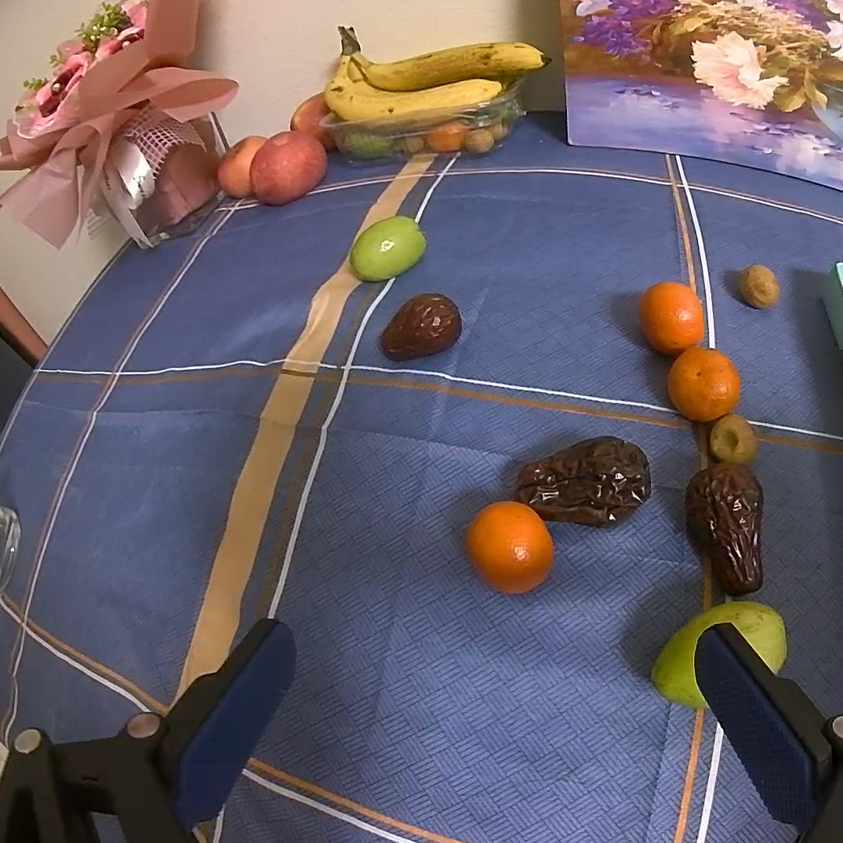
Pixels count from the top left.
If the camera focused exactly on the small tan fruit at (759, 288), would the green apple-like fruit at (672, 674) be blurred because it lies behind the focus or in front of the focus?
in front of the focus
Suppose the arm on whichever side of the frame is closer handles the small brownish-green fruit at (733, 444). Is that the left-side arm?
no
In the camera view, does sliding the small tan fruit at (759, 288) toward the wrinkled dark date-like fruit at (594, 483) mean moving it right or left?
left
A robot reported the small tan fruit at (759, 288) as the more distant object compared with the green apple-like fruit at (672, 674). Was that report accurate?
yes
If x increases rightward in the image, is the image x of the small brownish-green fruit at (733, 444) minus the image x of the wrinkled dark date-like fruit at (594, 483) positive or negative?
positive
